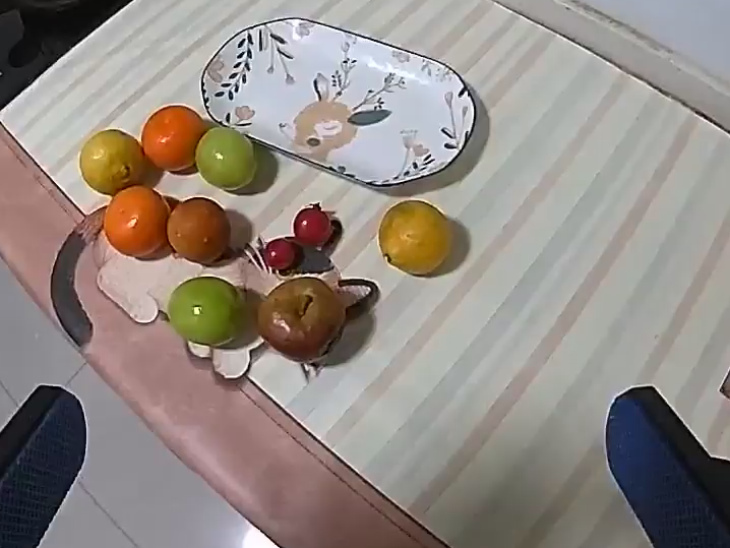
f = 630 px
Query: An arm moving in from the image's right side grabs the first object it reaches horizontally. Which is it, the green apple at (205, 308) or the yellow lemon-like fruit at (414, 234)?
Result: the yellow lemon-like fruit
Query: To push the yellow lemon-like fruit at (414, 234) closer to the green apple, which way in the camera image should the gripper shove it, right or left?
Result: left
Query: Sweeping a ruler's edge bottom-to-top across the picture, which object does it meet first, the orange at (137, 216) or the green apple?
Result: the green apple
Query: Which of the green apple or the orange at (137, 216) would a wiper moving downward from the image's top border reach sooner?
Result: the orange
Query: If your backpack had only a little room left, which would be easier to squeeze in: the oval plate at (369, 111) or the yellow lemon-like fruit at (414, 234)?
Result: the yellow lemon-like fruit
Query: After setting the jaws for the green apple and then reaching for the oval plate at (369, 111), is the jaw gap too wide or too narrow?
Result: too narrow
